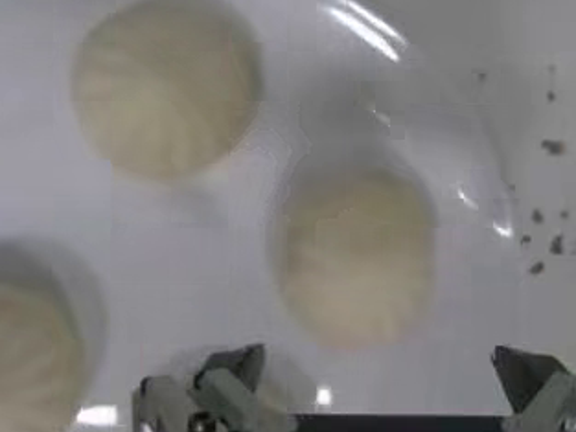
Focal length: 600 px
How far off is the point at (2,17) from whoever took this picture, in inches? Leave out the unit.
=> 10.6
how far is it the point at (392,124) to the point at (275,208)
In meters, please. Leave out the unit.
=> 0.070
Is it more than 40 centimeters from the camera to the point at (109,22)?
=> no
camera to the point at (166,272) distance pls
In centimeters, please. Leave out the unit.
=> 29.0
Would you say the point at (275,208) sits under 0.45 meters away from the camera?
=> yes
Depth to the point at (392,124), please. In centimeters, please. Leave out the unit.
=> 29.0
